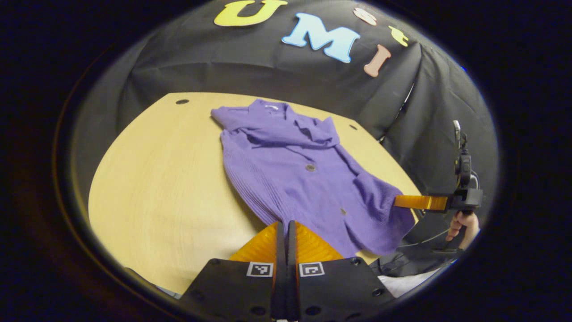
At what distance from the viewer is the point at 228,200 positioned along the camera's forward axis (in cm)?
23.5

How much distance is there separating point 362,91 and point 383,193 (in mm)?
791

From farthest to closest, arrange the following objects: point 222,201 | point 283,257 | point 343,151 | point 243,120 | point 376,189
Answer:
point 343,151 > point 243,120 > point 376,189 > point 222,201 > point 283,257

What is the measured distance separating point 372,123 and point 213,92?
3.559ft

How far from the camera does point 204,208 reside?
0.206 meters

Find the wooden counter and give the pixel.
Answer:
[156, 188]

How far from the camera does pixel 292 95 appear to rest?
0.713 meters

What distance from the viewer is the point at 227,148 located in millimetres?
297

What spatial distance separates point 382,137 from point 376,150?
48.3 cm

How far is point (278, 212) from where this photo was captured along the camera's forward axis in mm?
161

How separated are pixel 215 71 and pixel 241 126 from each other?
53.1 centimetres

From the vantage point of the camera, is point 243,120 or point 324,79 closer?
point 243,120

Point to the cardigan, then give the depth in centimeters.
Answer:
(295,174), 32.2 centimeters

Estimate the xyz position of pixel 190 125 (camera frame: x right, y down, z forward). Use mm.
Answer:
(-299, -135, 363)

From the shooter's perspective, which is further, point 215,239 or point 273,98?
point 273,98

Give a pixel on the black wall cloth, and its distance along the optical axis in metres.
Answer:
(250,62), 0.525 metres

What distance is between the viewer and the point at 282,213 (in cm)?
16.0

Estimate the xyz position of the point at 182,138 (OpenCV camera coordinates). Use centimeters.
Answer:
(-28.2, -7.8, 31.3)

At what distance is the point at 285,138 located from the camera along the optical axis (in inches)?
14.92

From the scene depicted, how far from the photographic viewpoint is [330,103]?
30.77 inches
